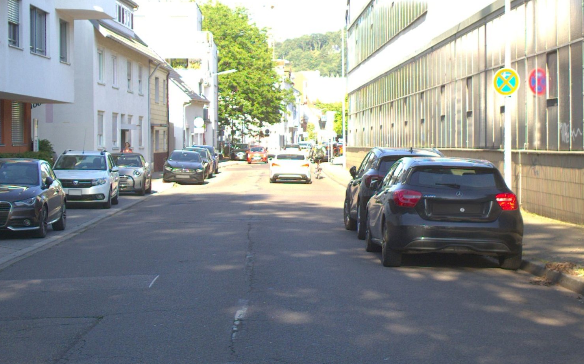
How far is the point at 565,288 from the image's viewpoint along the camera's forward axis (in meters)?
15.5

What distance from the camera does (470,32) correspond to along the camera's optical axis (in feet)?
122

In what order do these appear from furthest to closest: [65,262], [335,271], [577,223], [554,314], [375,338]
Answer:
[577,223], [65,262], [335,271], [554,314], [375,338]

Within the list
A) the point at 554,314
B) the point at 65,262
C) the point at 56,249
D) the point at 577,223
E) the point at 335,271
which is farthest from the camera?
the point at 577,223

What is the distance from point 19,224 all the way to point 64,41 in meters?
23.7

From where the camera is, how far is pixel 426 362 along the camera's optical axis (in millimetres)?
9736

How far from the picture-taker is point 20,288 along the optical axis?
1479 cm

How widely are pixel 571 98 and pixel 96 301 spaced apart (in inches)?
545

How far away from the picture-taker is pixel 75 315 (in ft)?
40.8

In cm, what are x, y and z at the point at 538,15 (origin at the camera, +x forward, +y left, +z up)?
(2788, -510, 342)

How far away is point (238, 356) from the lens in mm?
9788

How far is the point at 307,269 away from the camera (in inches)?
664

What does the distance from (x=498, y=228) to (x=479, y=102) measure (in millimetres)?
19375

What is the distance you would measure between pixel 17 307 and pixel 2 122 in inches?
1259

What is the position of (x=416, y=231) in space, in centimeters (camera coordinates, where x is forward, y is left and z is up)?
(1694, -155, -61)

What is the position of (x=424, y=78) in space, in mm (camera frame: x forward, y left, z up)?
(48757, -4776, 3715)

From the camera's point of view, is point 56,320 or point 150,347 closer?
point 150,347

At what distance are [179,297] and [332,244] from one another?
8.04m

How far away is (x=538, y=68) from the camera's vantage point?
2789 cm

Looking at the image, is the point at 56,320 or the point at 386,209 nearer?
the point at 56,320

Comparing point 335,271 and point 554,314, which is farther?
point 335,271

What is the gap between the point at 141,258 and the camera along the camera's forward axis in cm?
1869

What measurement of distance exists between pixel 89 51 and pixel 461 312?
44.2 meters
